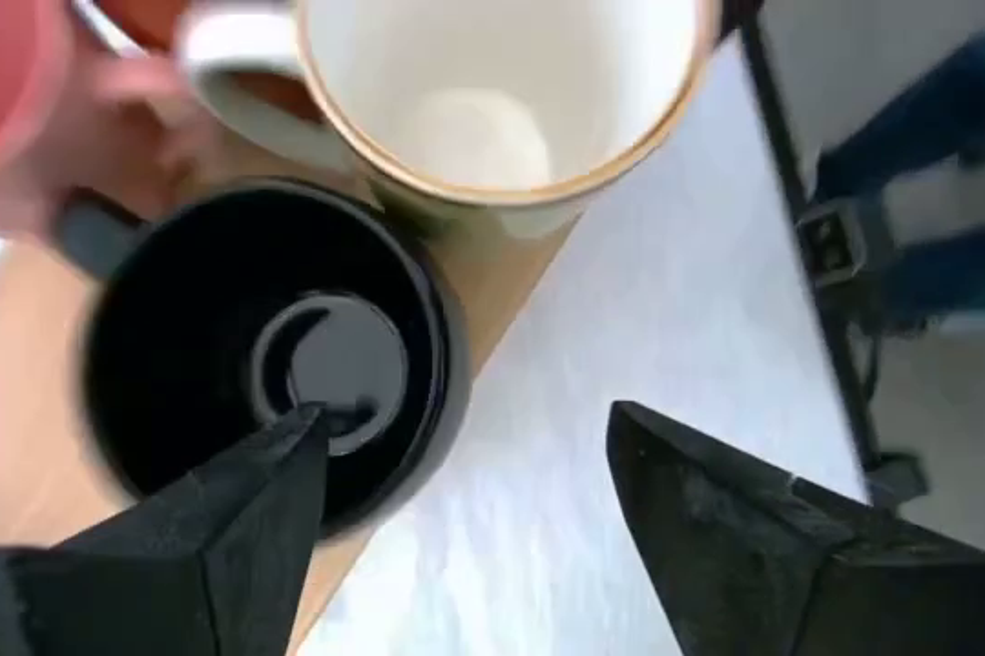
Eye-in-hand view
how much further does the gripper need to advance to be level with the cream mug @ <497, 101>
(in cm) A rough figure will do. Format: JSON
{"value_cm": 5}
